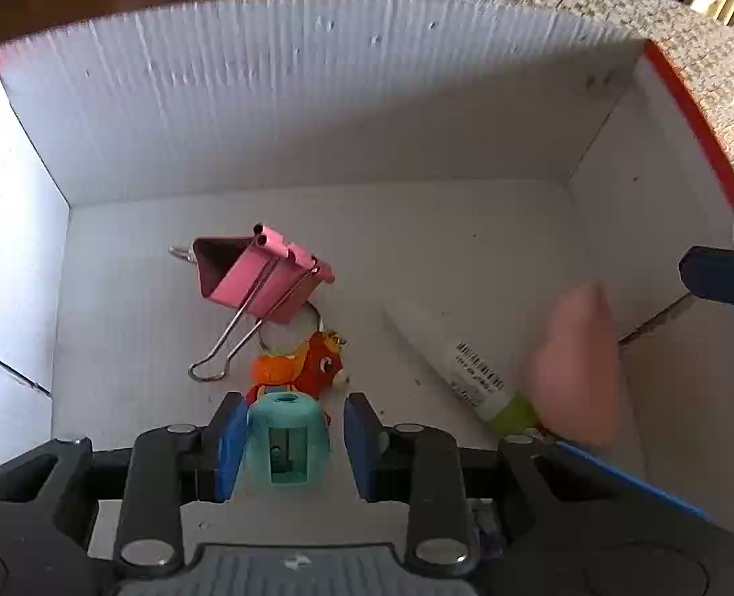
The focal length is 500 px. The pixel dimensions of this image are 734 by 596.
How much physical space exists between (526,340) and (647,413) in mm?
72

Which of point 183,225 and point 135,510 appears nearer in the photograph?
point 135,510

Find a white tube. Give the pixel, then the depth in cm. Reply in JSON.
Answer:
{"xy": [469, 368], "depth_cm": 20.0}

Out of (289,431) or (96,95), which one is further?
(96,95)

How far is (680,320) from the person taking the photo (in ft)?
0.61

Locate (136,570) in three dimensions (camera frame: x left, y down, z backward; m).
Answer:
(0.028, 0.035, -0.052)

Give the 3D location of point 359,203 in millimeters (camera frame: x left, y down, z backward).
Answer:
(3, -47, -243)

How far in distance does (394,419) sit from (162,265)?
126 mm

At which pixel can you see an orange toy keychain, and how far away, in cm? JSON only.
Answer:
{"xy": [301, 368], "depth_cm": 19.6}

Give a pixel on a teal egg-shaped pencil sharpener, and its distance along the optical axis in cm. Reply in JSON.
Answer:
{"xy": [289, 442], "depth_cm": 14.1}

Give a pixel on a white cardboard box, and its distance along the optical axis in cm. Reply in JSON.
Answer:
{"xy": [301, 108], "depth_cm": 19.7}

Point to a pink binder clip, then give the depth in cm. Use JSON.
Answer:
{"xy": [261, 275], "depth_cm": 17.6}

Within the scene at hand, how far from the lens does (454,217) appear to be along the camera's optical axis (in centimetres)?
24.7

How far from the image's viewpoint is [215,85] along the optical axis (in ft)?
0.58

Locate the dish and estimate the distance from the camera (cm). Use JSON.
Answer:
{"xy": [576, 368], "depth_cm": 18.3}

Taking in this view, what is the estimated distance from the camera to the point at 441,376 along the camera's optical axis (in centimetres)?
21.4

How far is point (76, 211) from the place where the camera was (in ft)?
0.73

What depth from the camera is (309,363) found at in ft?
0.65

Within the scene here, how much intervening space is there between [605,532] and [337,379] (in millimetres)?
149

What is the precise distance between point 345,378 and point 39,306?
13.7 cm

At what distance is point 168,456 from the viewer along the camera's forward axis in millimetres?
91

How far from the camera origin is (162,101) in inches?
7.04

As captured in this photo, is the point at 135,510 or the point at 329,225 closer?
the point at 135,510
